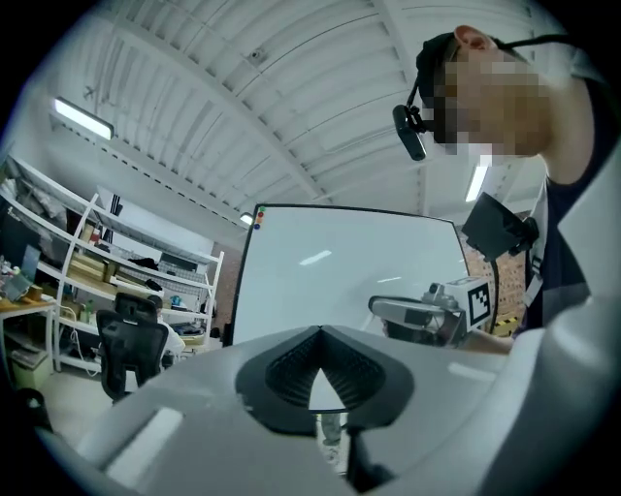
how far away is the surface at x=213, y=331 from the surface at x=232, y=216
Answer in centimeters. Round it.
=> 374 cm
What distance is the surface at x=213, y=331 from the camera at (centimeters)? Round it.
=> 368 cm
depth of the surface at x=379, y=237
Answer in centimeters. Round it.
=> 63 cm
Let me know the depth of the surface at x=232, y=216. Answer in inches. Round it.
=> 95 in
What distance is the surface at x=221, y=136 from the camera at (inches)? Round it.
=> 48 in
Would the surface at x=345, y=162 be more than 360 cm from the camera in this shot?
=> No
